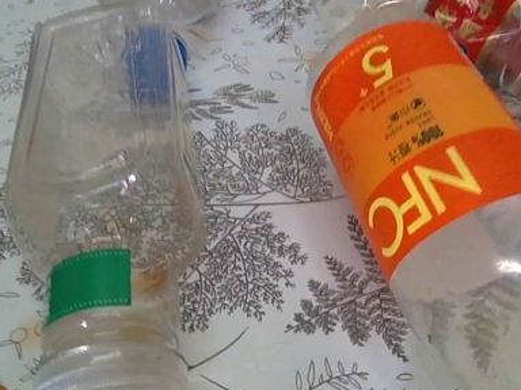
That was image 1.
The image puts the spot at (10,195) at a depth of 17.0 centimeters.
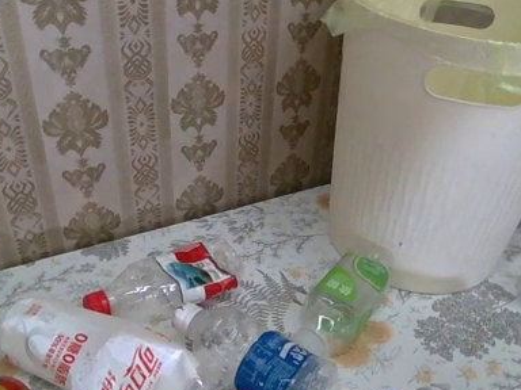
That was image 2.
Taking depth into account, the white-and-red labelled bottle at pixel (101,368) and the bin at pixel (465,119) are 38.9 centimeters apart.
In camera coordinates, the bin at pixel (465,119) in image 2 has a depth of 47.3 centimeters.
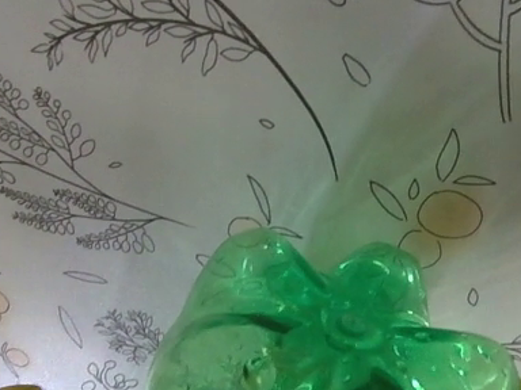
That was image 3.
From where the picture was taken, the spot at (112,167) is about 11.3 centimeters away.
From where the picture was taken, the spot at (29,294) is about 13.5 centimeters away.
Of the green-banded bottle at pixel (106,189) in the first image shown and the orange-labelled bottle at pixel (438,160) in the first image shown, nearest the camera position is the orange-labelled bottle.
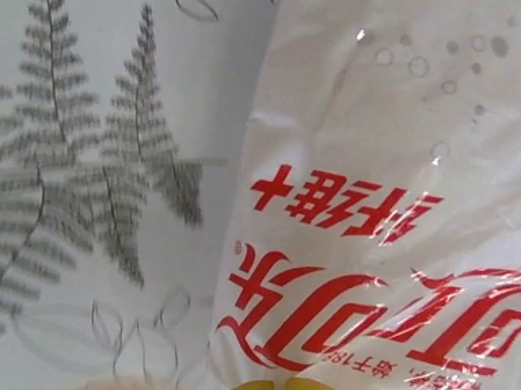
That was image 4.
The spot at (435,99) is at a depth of 9.5 centimeters.
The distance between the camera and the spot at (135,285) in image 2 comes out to 53.1 centimeters.
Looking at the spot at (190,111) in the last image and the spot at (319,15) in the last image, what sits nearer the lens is the spot at (319,15) in the last image.
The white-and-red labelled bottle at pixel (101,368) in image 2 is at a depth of 44.9 centimeters.
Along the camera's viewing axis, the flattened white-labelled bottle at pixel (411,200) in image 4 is 9.5 centimeters out.
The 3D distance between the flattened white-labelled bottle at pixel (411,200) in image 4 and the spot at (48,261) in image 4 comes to 7.8 centimeters.
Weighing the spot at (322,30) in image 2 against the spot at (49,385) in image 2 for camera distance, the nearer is the spot at (49,385) in image 2.
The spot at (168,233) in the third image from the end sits 67.4 centimeters from the camera.
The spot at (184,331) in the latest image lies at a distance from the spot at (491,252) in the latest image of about 7.4 centimeters.
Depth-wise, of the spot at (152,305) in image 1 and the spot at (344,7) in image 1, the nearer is the spot at (152,305) in image 1.
